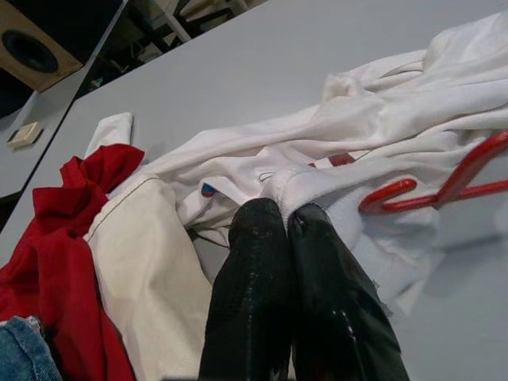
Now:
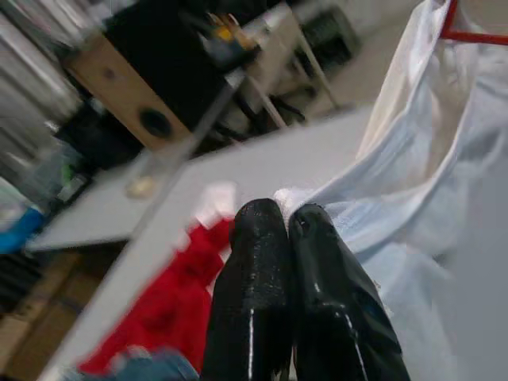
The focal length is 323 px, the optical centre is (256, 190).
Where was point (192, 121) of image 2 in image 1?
[79, 47]
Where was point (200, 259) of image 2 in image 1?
[72, 199]
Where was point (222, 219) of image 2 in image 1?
[105, 150]
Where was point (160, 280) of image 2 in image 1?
[28, 234]
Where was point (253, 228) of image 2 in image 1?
on the gripper
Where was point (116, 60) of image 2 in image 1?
out of view
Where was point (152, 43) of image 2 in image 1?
out of view
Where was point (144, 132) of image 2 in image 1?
[20, 68]
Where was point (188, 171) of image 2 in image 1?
[80, 108]
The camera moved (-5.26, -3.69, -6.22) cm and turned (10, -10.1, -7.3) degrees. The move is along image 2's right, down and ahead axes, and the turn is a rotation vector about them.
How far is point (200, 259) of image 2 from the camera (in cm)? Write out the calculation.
Same point in image 1: (72, 199)
Lens distortion: small
Corrected for the turn = (72, 199) rotated by (-10, 10.1, 7.3) degrees = (136, 235)
Shift in x = 136 - 200 = -64 px
Pixels from centre = 136 - 256 = -120 px
Depth = (focal length * move right - pixels from centre * move ahead) / shift = (323 * (-5.26) - (-120) * (-6.22)) / (-64) = (-1698.98 - 746.4) / (-64) = -2445.38 / (-64) = 38.2 cm
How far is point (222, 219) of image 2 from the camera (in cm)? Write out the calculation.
Same point in image 1: (105, 150)
Lens distortion: small
Corrected for the turn = (105, 150) rotated by (-10, 10.1, 7.3) degrees = (173, 193)
Shift in x = 173 - 222 = -49 px
Pixels from centre = 173 - 256 = -83 px
Depth = (focal length * move right - pixels from centre * move ahead) / shift = (323 * (-5.26) - (-83) * (-6.22)) / (-49) = (-1698.98 - 516.26) / (-49) = -2215.24 / (-49) = 45.2 cm
